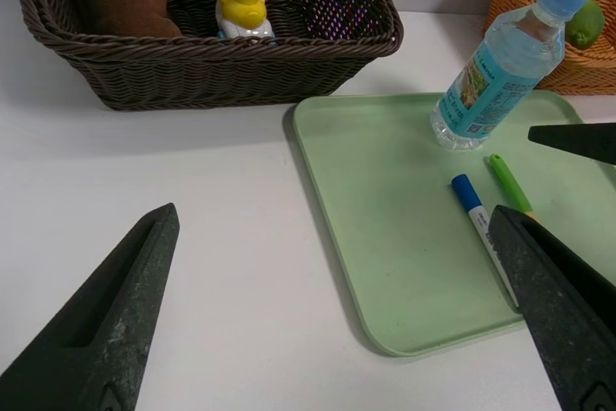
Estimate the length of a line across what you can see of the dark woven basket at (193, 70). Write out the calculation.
Physical size ≈ 25.9 cm
Edge pixels: (57, 53), (392, 53)
Size in pixels = 392 - 57 = 335 px
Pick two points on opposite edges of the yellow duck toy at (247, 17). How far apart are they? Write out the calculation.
Physical size ≈ 5.0 cm
Edge pixels: (216, 17), (265, 17)
Size in pixels = 265 - 216 = 49 px
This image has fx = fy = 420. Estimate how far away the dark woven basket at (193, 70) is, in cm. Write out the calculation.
Depth = focal length * physical size / size in pixels = 420 * 25.9 / 335 = 32.5 cm
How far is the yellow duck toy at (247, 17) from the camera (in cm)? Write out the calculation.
Depth = focal length * physical size / size in pixels = 420 * 5.0 / 49 = 42.9 cm
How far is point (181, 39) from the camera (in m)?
0.302
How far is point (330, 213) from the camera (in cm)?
36.6
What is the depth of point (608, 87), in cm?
57.0
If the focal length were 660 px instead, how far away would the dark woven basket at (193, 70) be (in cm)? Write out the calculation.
Depth = focal length * physical size / size in pixels = 660 * 25.9 / 335 = 51.0 cm
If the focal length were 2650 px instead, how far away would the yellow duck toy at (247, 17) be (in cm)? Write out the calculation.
Depth = focal length * physical size / size in pixels = 2650 * 5.0 / 49 = 270.4 cm
